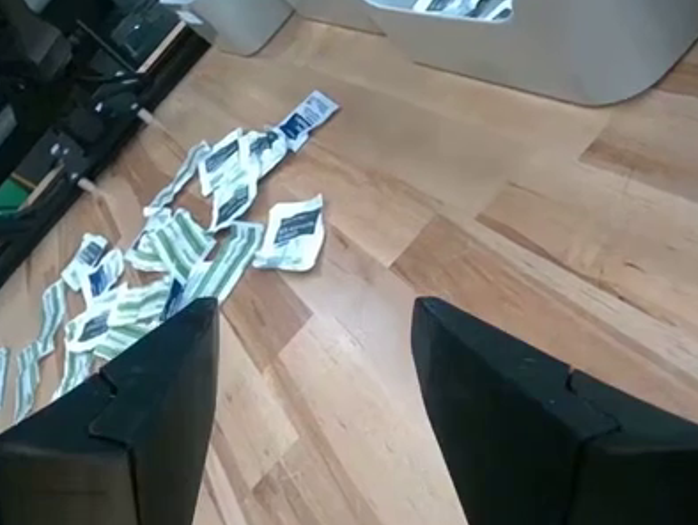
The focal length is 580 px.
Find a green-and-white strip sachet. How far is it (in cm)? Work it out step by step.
Location: (181, 240)
Opposite edges: (163, 262), (200, 227)
Size in the image = √((200 − 163)² + (262 − 227)²) = 51 px
Real size ≈ 4.0 cm
Distance from the camera = focal length × real size / size in the image = 580 × 4.0 / 51 = 45.5 cm
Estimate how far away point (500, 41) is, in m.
0.270
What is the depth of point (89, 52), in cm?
68.9
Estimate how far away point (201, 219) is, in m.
0.455
